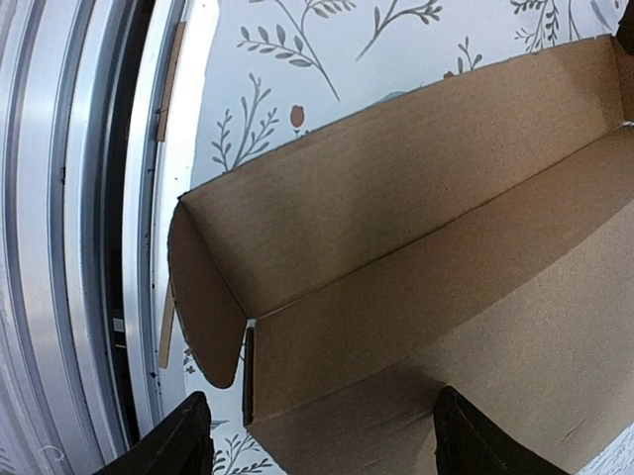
How far apart, point to point, are point [563, 116] and the rail at pixel [79, 198] (centimeters)? Round it. ~23 cm
Not the pixel distance, the real one: how far is point [161, 351] from point [412, 98] (centimeters)? Round it. ~17 cm
Depth estimate for point [161, 351], please. Measure in centimeters. Round it. ~16 cm
Depth to the rail at pixel [79, 198], please. Measure in centimeters. Round it. ~12 cm
